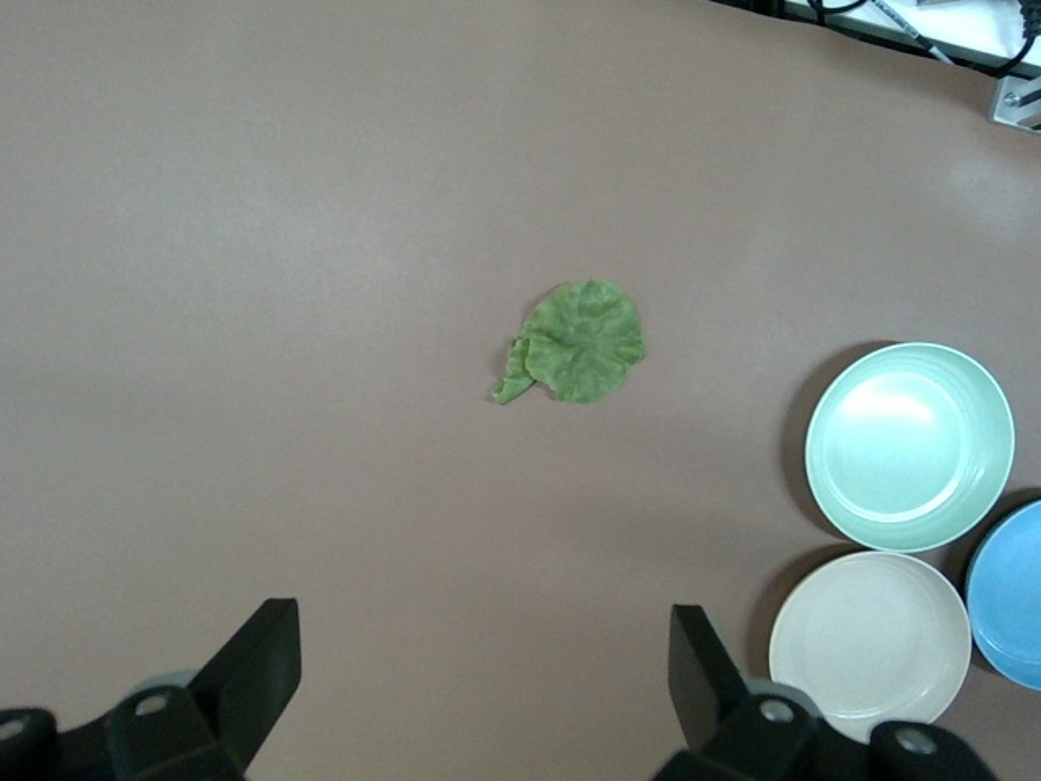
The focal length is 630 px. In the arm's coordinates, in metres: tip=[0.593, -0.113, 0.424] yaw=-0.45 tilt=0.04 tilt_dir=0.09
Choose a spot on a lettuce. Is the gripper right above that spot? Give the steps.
Lettuce: at (584, 340)
Where the gripper would land: (499, 433)
Offset right in the image ≈ 0.080 m
Offset up in the image ≈ 0.085 m
Image right, in the arm's axes = (cos(yaw), sin(yaw)) = (cos(-0.45), sin(-0.45)) = (0.900, -0.435)
Image up, in the arm's axes = (-sin(yaw), cos(yaw)) = (0.435, 0.900)
Move = offset right × image right + offset up × image up = 0.080 × (0.900, -0.435) + 0.085 × (0.435, 0.900) = (0.109, 0.042) m
Target = tip + move = (0.593, -0.113) + (0.109, 0.042) = (0.702, -0.071) m
Distance to move = √(0.109² + 0.042²) = 0.117 m
Lined up (within 0.02 m)? 0.117 ≥ 0.02, so no
